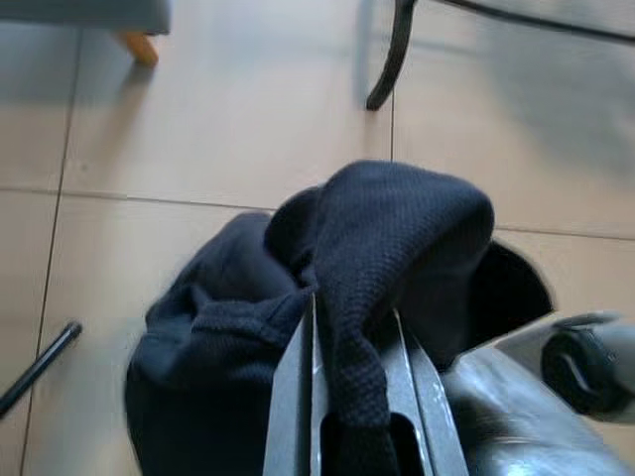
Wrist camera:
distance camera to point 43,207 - 670 millimeters.
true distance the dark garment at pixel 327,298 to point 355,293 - 7 millimeters.
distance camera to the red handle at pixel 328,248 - Not found.
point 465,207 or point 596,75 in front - Point 465,207.
